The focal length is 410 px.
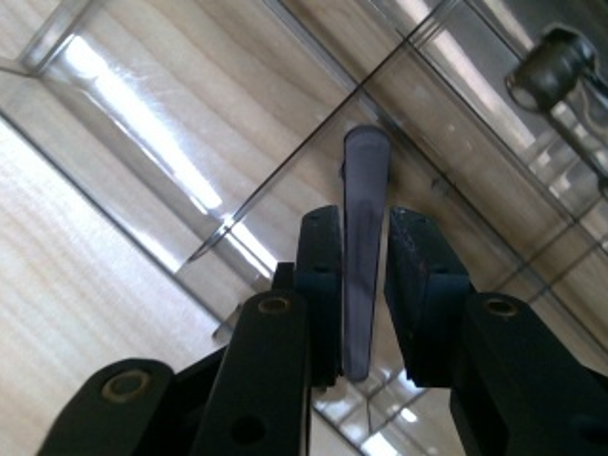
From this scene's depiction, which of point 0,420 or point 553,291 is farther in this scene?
point 0,420

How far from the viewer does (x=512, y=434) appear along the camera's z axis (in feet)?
0.158

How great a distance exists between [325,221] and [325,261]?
0.057 ft

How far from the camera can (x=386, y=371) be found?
0.435ft

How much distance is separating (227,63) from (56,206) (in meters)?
0.069

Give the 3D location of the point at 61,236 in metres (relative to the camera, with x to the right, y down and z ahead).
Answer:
(-0.076, 0.003, 0.135)

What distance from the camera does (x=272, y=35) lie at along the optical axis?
120 mm

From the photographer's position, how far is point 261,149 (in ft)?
0.410

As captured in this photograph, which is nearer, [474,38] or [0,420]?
[474,38]

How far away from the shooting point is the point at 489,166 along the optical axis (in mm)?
120

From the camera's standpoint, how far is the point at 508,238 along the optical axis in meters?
0.123

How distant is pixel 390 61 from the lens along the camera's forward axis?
0.118 m

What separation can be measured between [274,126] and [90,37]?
0.060m

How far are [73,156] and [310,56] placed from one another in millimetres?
78

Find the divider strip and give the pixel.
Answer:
(365, 162)

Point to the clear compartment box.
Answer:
[458, 105]

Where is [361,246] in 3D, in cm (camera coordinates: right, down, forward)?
(1.3, 0.4, 9.4)

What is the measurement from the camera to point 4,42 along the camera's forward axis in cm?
12.7

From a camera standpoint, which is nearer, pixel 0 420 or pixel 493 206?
pixel 493 206
